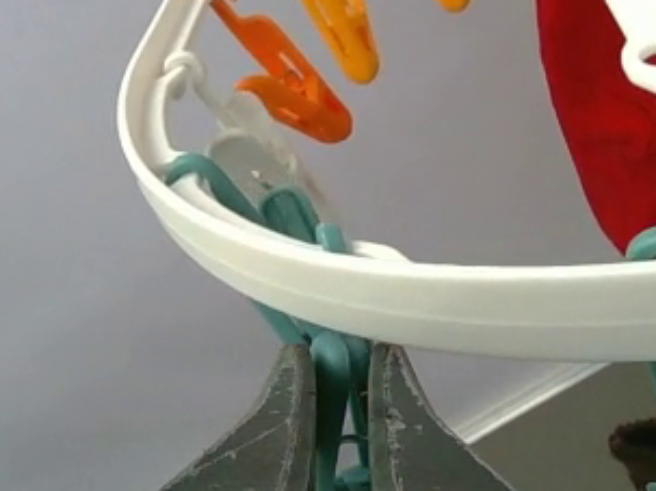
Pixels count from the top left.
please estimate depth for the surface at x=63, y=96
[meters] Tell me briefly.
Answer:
That's 0.612 m.
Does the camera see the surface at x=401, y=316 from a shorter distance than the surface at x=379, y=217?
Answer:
Yes
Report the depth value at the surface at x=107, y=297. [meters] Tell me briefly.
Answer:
The depth is 0.709 m.
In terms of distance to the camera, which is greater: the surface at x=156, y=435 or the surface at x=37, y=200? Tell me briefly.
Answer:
The surface at x=156, y=435, I'd say.
